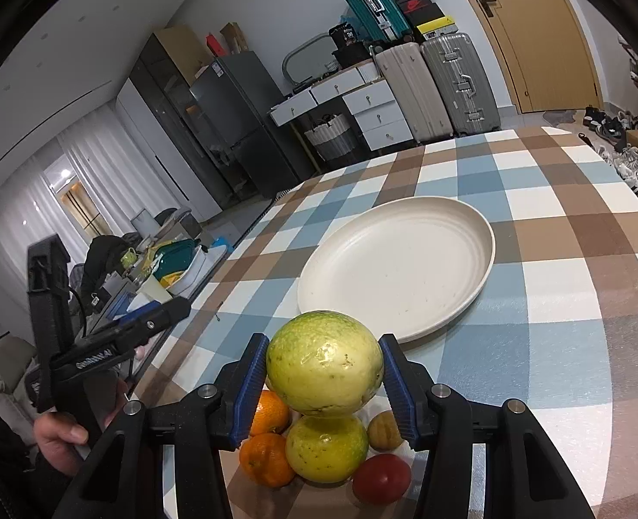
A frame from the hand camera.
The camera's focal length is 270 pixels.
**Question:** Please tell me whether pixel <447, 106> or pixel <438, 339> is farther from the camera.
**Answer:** pixel <447, 106>

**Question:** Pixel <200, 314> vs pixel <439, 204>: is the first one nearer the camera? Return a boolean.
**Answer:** False

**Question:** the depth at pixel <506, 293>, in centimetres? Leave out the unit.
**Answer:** 20.7

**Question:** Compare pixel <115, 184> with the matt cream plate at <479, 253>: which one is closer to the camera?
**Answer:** matt cream plate at <479, 253>

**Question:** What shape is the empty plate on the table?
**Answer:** Oval in outline

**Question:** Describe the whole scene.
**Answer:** A black gripper with blue pads on its jaws is positioned over a group of fruit on a table with a checked cloth, near an empty pale plate. Behind the table are suitcases, a white desk, a dark fridge and a wooden door. Sheer white curtains hang at a window on the left, and a hand is visible near the lower left edge.

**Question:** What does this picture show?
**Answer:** It shows a gripper reaching towards a cluster of yellow, orange, brown and red fruit-like items beside an empty plate on a checked tablecloth in a cluttered room.

